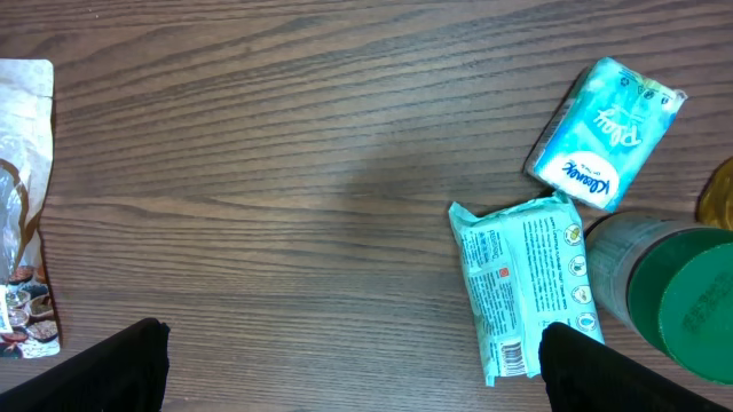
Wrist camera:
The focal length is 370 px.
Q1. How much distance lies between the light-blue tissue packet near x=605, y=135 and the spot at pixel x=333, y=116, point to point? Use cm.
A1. About 16.3 centimetres.

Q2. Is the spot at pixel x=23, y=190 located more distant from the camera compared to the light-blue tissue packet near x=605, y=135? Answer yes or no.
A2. Yes.

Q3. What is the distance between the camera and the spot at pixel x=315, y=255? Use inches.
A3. About 10.4 inches.

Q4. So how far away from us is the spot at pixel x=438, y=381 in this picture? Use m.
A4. About 0.265 metres.

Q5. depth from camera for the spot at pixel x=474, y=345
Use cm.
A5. About 25.9 centimetres.

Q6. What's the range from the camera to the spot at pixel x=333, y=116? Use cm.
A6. About 25.1 centimetres.

